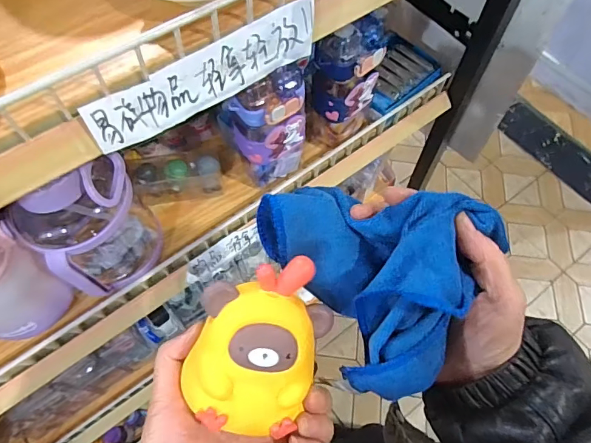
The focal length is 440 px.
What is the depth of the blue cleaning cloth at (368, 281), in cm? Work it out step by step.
Edges: (263, 247), (510, 247)
Physical size ~ 16.0 cm
Size in the image = 510 - 263 = 247 px
Distance from the camera = focal length * physical size / size in the image = 440 * 16.0 / 247 = 28.5 cm
